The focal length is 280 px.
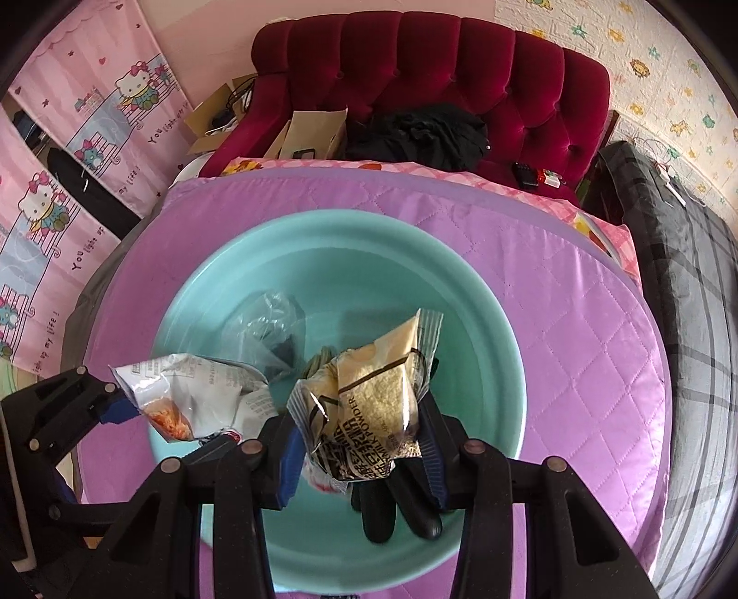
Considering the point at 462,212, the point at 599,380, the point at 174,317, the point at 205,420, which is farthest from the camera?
the point at 462,212

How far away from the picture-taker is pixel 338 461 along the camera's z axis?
0.335 ft

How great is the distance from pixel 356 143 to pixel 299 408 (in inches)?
33.13

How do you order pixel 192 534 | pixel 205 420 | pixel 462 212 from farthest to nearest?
pixel 462 212
pixel 205 420
pixel 192 534

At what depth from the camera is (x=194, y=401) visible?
117 mm

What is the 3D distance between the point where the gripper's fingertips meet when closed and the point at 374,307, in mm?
130

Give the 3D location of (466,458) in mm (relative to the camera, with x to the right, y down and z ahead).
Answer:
(30, 41, 73)

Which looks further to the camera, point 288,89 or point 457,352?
point 288,89

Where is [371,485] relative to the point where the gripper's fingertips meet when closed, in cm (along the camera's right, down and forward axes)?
(0.4, 7.8, 4.3)

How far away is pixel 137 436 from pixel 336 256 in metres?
0.332

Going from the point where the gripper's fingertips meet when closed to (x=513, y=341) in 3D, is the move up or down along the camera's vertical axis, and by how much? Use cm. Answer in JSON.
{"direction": "up", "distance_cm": 2.4}

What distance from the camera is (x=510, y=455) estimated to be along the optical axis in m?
0.134

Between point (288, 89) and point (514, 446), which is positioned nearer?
point (514, 446)

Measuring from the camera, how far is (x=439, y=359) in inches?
8.94

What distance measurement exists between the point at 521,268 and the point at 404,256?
0.153 metres

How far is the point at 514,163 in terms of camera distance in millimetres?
758

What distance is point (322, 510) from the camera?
0.199 meters

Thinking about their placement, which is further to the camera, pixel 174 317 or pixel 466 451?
pixel 174 317

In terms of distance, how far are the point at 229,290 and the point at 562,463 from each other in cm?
24.3

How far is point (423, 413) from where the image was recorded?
0.095 meters

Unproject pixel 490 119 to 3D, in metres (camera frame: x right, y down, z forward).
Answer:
(0.403, -0.639, 0.672)

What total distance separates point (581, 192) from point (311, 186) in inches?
49.65

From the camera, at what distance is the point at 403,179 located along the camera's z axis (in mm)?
326

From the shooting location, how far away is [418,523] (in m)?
0.132

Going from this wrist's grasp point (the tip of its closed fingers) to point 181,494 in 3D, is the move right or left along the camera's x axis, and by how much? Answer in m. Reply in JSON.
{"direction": "left", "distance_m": 0.050}

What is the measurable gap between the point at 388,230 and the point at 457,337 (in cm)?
9.0

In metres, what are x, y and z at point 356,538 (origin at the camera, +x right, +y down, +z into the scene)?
(-0.006, 0.155, 0.157)
